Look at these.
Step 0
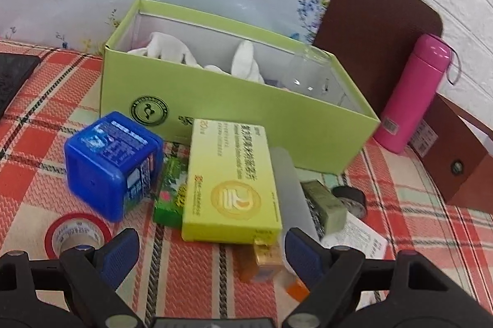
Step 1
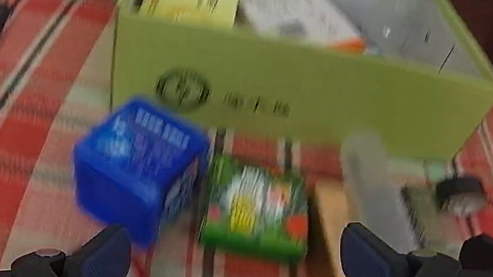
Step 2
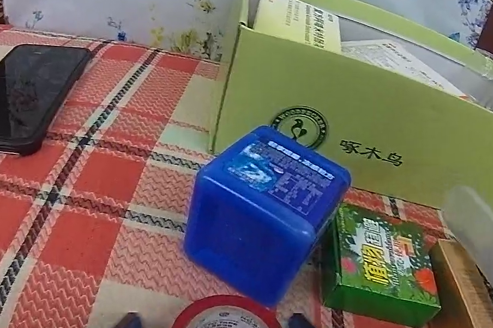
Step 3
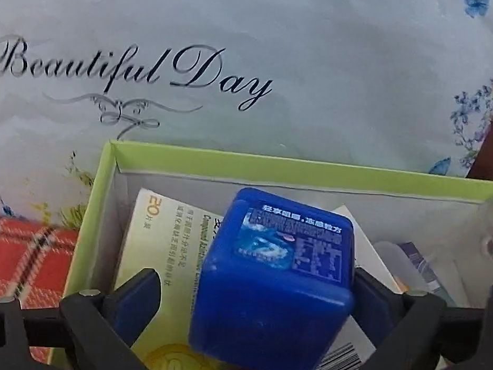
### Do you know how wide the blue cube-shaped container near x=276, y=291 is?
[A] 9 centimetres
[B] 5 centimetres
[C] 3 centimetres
[B] 5 centimetres

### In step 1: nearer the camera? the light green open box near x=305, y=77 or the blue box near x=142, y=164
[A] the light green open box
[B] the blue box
[B] the blue box

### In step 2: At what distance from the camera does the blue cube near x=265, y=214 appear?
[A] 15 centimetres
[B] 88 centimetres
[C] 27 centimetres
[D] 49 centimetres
[A] 15 centimetres

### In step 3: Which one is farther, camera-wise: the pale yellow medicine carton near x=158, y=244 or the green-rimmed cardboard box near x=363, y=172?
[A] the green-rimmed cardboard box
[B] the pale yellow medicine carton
[A] the green-rimmed cardboard box

